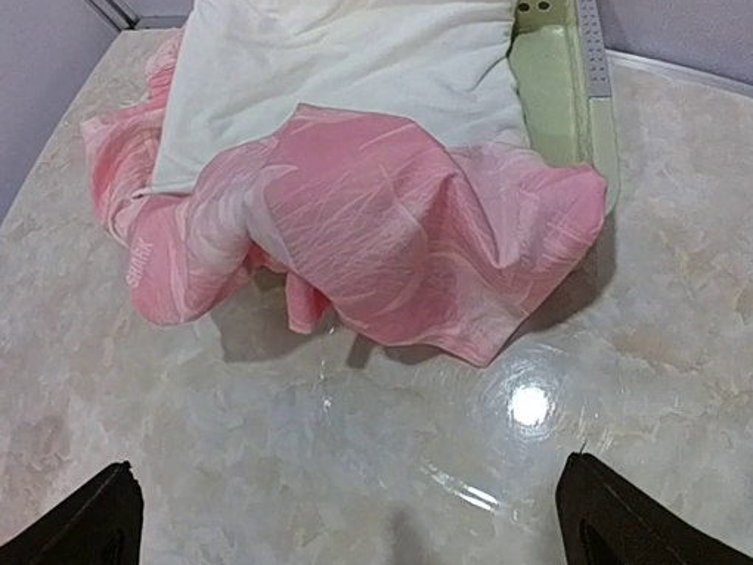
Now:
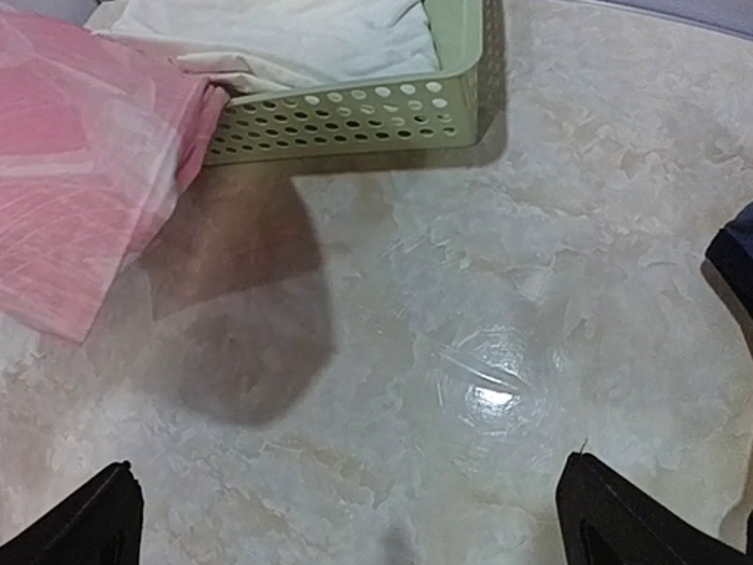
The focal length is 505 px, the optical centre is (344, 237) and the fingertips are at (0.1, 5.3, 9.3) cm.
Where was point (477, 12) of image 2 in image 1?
[608, 124]
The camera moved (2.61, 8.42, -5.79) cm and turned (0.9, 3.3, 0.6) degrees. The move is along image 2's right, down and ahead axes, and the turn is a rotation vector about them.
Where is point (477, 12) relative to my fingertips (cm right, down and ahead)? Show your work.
Same point in image 1: (608, 124)
Lens distortion: too large to triangulate
Depth by eye ~ 26.3 cm
Right of the camera ~ 7.6 cm
Down from the camera ~ -12.9 cm
Offset = (right, down, depth) - fingertips = (7.6, -12.9, 26.3) - (0.1, 5.3, 9.3) = (7.5, -18.2, 17.0) cm
Would the fingertips close on that exact spot? no
